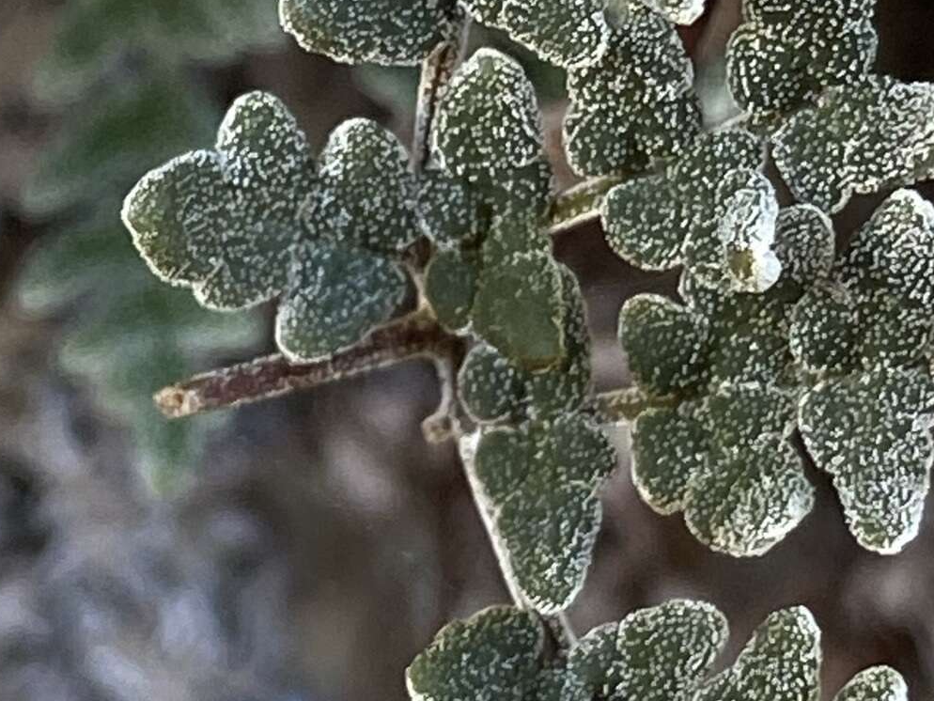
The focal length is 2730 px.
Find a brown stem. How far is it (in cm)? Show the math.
Location: (303, 376)
Edges: (157, 407), (454, 337)
Size in pixels = √((454 - 157)² + (407 - 337)²) = 305 px
Actual size ≈ 1.0 cm
Distance from the camera = focal length · actual size / size in pixels = 2730 · 1.0 / 305 = 9.0 cm
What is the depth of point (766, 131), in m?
0.084
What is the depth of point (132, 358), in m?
0.118
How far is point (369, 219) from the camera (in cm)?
8.8
